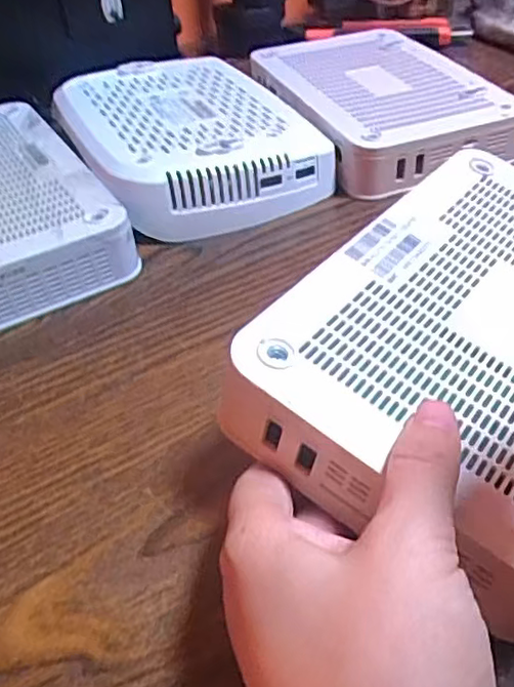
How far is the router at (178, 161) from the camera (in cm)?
40.8
